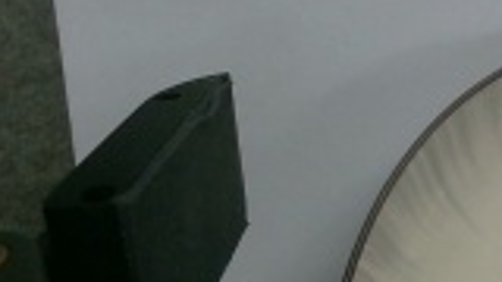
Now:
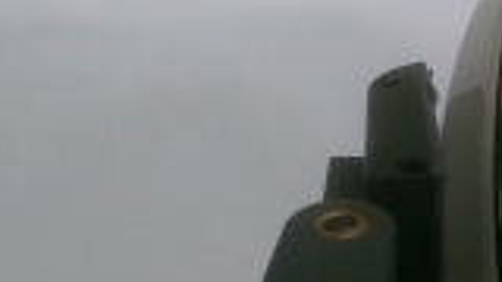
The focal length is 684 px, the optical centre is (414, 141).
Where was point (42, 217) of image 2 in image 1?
[346, 133]
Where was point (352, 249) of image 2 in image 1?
on the gripper
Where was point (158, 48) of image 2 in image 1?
out of view
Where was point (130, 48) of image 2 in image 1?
out of view
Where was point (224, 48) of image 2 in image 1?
out of view
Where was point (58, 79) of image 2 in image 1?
out of view
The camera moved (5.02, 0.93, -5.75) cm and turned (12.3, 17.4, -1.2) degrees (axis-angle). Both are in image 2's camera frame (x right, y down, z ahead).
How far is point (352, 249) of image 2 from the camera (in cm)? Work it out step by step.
Match in image 1: it moves with the camera, so can't triangulate
Estimated depth ≈ 7.3 cm
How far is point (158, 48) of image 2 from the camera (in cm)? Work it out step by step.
Match in image 1: out of view, so can't triangulate
Estimated depth ≈ 27.6 cm
